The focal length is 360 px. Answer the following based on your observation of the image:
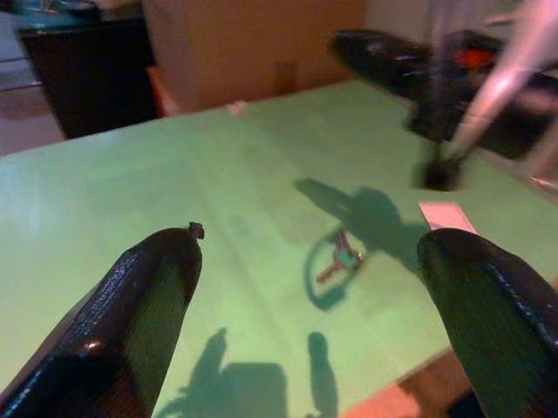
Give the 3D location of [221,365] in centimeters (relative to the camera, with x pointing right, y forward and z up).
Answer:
(-4.8, 28.5, -12.5)

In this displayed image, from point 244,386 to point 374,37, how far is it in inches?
10.51

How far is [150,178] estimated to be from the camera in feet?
1.487

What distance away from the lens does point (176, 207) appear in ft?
1.367

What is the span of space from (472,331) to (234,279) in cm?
28.9

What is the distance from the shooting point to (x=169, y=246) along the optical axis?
0.275 ft

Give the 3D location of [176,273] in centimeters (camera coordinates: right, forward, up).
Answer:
(-2.5, 8.3, -1.5)

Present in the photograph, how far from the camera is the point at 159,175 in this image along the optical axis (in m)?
0.458

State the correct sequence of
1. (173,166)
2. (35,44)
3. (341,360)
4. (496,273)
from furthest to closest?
(35,44)
(173,166)
(341,360)
(496,273)

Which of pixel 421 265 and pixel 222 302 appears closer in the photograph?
pixel 421 265

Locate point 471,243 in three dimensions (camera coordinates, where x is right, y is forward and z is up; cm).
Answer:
(4.6, 8.5, -0.8)

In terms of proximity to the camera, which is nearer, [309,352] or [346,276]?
[309,352]

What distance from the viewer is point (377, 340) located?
30.9 cm

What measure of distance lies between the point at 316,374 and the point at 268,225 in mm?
168

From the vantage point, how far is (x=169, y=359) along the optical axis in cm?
8.2

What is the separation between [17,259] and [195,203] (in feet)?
0.610

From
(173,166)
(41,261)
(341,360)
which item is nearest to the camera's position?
(341,360)

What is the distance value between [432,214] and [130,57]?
2.605 ft

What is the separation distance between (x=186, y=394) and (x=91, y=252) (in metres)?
0.183

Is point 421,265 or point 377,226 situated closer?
point 421,265

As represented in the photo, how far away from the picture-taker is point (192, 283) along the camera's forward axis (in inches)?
3.72

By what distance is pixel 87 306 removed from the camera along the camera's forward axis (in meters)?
0.063

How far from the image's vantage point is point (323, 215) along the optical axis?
41.8 centimetres
